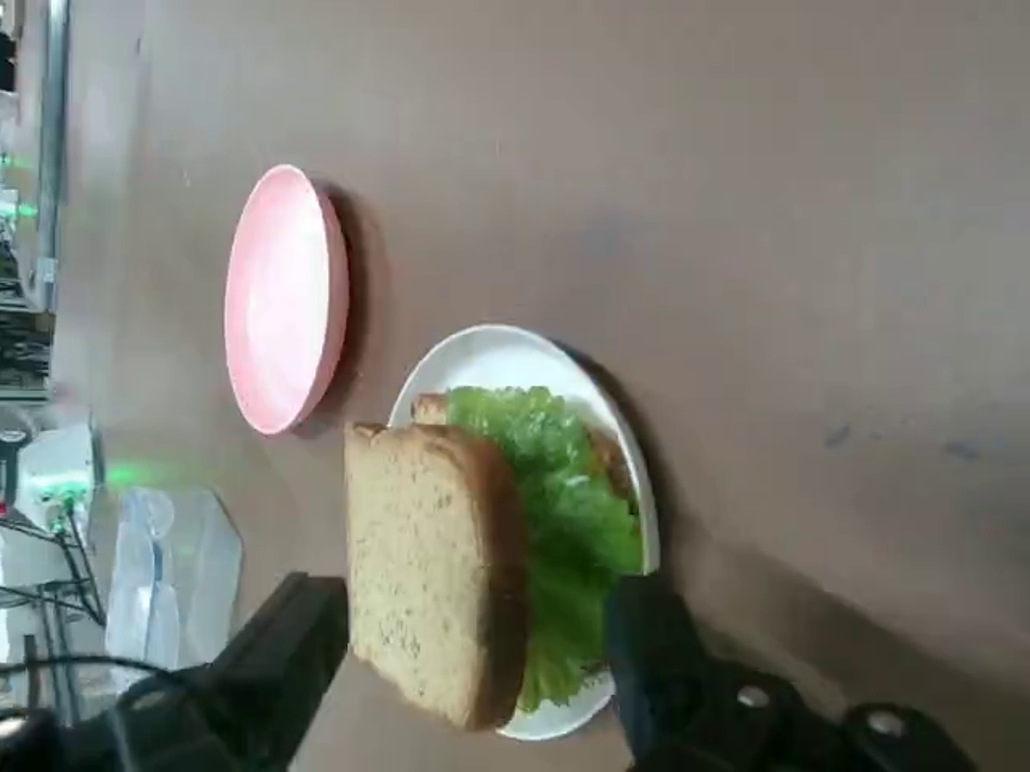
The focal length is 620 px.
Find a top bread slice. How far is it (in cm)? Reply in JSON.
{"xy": [438, 547], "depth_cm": 22.3}
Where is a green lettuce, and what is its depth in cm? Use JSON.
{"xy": [585, 529], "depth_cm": 22.3}
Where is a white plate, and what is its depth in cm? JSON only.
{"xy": [488, 354], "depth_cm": 30.2}
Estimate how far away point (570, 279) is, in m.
0.279
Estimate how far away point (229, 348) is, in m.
0.530
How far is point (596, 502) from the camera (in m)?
0.218
